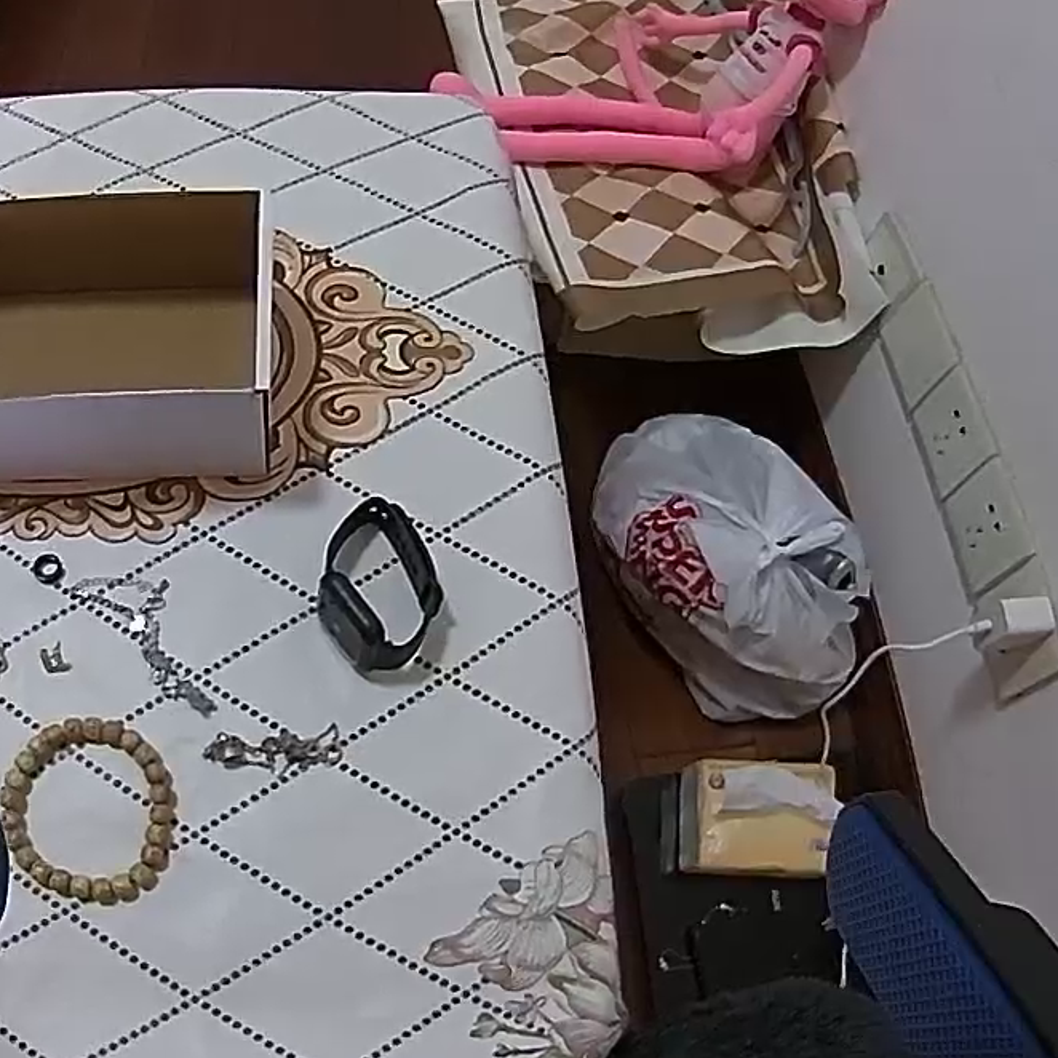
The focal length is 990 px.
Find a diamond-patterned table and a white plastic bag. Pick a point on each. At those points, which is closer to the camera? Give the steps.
Diamond-patterned table: pixel (358, 868), depth ≈ 37.5 cm
White plastic bag: pixel (734, 572), depth ≈ 74.8 cm
Depths: 37.5 < 74.8
Answer: diamond-patterned table
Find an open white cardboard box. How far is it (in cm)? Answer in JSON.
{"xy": [71, 406], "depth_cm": 38.5}
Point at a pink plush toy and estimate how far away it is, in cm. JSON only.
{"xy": [780, 55], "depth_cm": 79.7}
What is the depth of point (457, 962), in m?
0.360
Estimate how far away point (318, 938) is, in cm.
36.0
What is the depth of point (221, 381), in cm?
47.2
